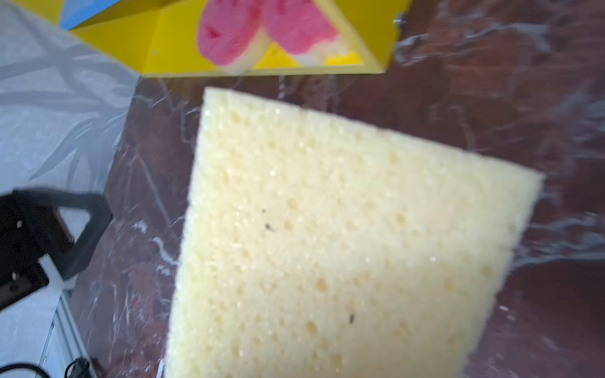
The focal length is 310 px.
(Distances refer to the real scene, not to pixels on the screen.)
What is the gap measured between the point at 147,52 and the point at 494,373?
2.162 feet

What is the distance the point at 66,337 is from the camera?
560 mm

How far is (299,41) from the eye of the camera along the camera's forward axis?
26.4cm

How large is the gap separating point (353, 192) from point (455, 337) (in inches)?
1.51

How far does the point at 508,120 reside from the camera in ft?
0.63

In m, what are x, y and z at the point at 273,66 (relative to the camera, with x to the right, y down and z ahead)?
(-0.032, -0.117, 0.333)

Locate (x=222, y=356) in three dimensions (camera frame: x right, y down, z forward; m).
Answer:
(-0.019, 0.037, 0.068)

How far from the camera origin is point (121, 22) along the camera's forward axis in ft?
1.78

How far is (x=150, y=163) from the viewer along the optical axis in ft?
1.62

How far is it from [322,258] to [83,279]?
0.69 m

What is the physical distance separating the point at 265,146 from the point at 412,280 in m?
0.04

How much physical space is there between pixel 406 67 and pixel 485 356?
0.619ft

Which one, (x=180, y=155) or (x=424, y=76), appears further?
(x=180, y=155)

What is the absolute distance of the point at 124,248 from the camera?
487 mm

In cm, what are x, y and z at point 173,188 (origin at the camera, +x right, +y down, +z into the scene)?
(-18.4, 0.1, 42.9)

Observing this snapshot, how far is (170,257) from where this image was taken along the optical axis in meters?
0.39

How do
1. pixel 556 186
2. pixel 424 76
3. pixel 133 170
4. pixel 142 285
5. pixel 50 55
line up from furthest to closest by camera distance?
1. pixel 50 55
2. pixel 133 170
3. pixel 142 285
4. pixel 424 76
5. pixel 556 186

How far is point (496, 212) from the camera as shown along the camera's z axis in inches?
2.59

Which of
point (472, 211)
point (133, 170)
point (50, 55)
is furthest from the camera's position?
point (50, 55)

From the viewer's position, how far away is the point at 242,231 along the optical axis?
67 millimetres

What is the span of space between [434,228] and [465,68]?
0.19 m

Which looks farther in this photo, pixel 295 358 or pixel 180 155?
pixel 180 155

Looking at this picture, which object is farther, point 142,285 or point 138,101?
point 138,101
